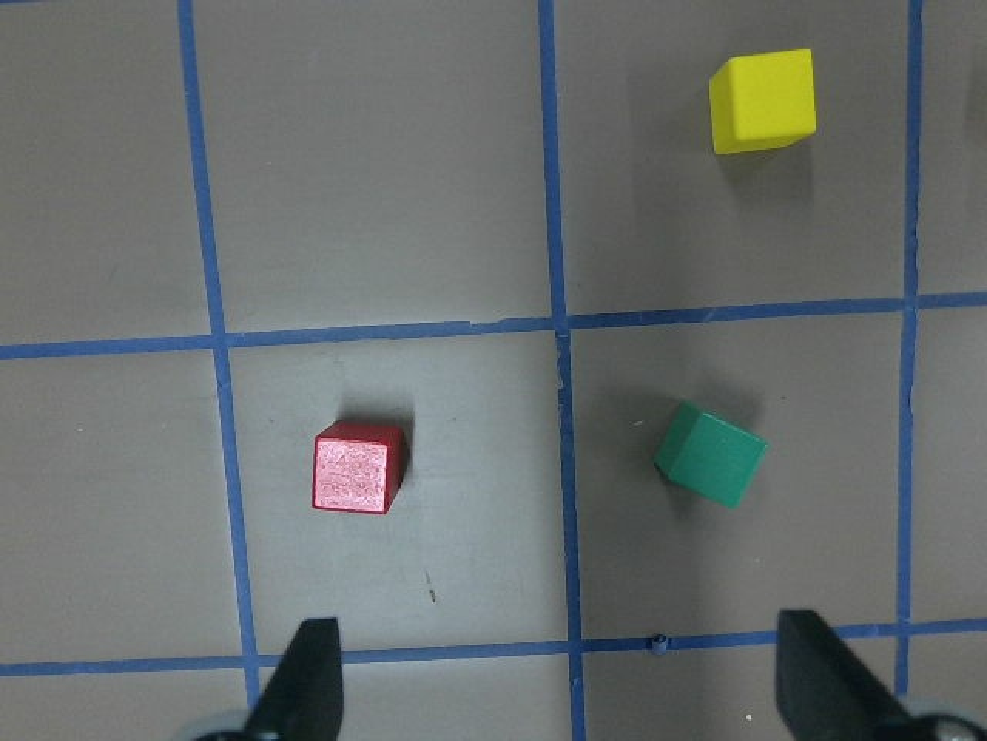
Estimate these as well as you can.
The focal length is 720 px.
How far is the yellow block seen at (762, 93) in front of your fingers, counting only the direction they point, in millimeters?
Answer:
301 mm
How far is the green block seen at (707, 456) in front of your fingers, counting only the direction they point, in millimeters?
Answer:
303 mm
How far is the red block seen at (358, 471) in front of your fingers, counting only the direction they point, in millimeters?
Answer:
303 mm
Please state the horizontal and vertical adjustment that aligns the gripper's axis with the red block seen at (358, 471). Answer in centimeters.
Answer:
left 10.6 cm and down 4.1 cm
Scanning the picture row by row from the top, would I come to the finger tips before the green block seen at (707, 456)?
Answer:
no
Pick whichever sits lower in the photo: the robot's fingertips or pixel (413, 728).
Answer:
pixel (413, 728)
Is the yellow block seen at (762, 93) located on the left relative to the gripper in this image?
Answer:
no
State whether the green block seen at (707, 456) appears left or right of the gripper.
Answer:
right
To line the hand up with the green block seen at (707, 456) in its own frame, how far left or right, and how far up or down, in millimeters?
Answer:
right 121 mm and down 30 mm
